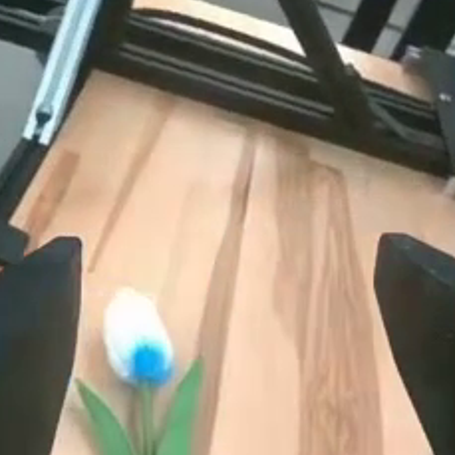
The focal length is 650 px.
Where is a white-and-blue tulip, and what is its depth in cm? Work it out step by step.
Position in the image: (138, 342)
Opposite edges: (105, 344), (165, 332)
Apparent size = sqrt((165 - 105)**2 + (344 - 332)**2) = 61 px
Real size ~ 3.2 cm
Depth = focal length * real size / apparent size = 650 * 3.2 / 61 = 34.1 cm
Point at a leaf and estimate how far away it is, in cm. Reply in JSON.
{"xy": [112, 442], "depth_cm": 29.9}
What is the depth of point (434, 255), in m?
0.097
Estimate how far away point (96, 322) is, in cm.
34.9
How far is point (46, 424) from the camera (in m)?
0.087
